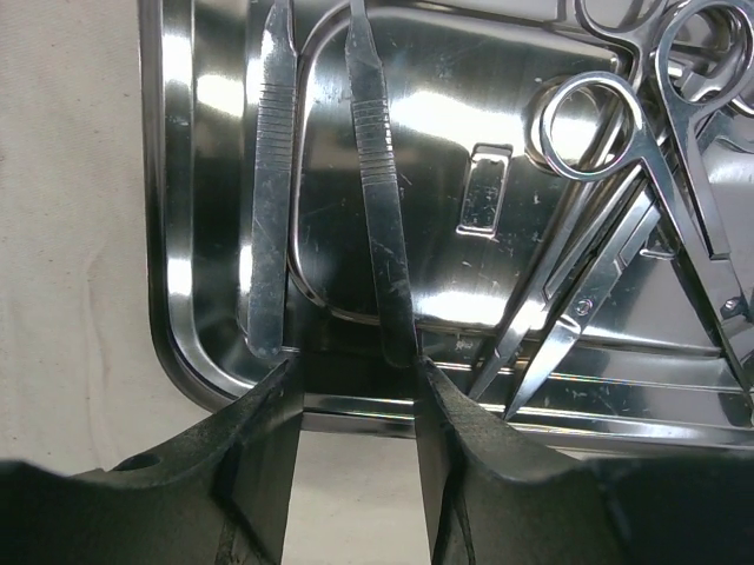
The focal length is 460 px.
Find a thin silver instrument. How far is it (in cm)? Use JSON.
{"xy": [370, 114], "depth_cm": 12.7}
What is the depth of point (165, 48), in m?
0.12
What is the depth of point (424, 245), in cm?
14.1
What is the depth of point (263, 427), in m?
0.09
